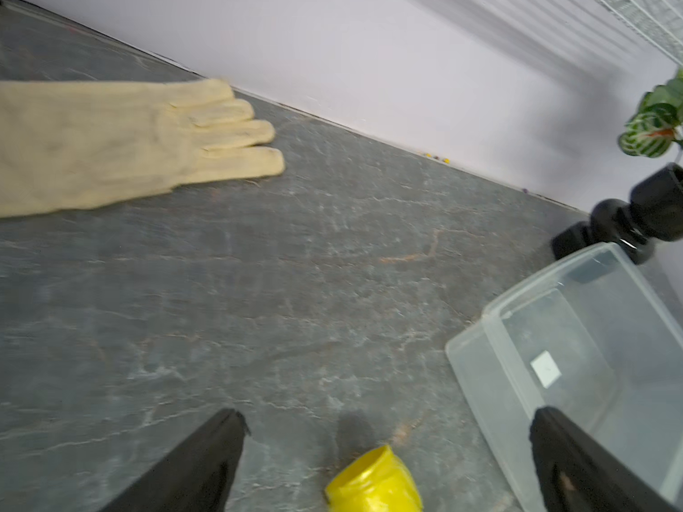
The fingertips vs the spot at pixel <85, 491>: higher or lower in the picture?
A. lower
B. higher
B.
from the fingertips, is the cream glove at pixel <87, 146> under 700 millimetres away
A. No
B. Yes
B.
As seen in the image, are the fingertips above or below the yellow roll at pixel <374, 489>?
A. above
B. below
A.
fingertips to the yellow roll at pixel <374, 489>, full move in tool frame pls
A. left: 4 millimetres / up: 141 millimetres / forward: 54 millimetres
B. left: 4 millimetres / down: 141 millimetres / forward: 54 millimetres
B.
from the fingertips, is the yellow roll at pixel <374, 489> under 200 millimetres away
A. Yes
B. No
A.
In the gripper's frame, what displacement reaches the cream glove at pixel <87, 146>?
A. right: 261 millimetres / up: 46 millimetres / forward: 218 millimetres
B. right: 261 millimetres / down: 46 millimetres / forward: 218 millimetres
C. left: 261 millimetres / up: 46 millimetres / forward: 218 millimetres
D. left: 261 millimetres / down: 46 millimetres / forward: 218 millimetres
C.
